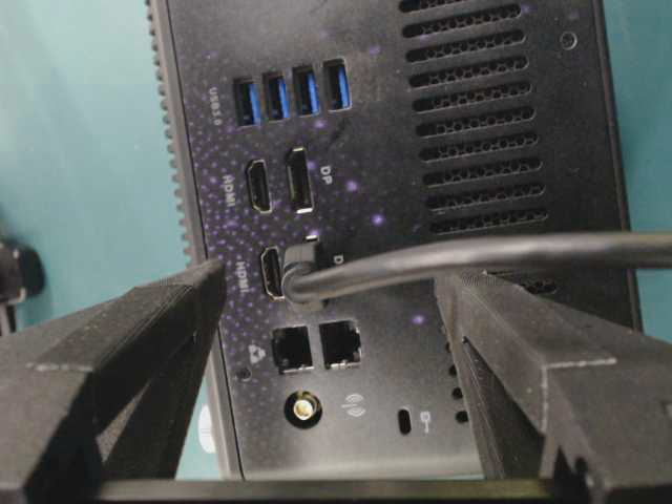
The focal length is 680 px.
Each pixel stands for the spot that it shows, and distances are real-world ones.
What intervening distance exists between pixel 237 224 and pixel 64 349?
8.4 centimetres

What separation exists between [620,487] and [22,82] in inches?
15.13

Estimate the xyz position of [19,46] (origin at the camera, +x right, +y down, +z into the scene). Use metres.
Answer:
(-0.170, -0.117, 0.371)

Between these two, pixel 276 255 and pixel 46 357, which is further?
pixel 276 255

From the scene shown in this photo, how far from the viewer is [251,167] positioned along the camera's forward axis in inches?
6.85

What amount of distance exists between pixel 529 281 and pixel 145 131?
0.230m

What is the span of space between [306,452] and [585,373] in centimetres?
10.4

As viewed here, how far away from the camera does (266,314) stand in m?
0.176

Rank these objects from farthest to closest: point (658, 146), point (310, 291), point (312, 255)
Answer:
point (658, 146) → point (312, 255) → point (310, 291)

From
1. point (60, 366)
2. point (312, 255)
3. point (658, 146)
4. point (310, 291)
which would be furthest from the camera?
point (658, 146)

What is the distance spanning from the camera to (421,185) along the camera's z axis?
0.165 meters

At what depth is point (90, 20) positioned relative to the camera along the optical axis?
1.133 feet

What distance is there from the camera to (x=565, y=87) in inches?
6.19

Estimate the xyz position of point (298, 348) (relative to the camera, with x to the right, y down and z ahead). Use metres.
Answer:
(-0.009, 0.023, 0.179)

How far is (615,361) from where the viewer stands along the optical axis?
0.091 m

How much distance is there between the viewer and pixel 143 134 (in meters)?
0.342

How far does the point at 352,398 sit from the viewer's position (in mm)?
174

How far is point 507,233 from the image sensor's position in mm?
163

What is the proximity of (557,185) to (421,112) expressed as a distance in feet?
0.119

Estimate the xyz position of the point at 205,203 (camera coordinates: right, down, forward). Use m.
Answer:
(-0.033, -0.015, 0.176)

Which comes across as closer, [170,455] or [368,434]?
[170,455]

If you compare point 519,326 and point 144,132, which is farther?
point 144,132

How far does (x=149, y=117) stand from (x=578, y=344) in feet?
0.932
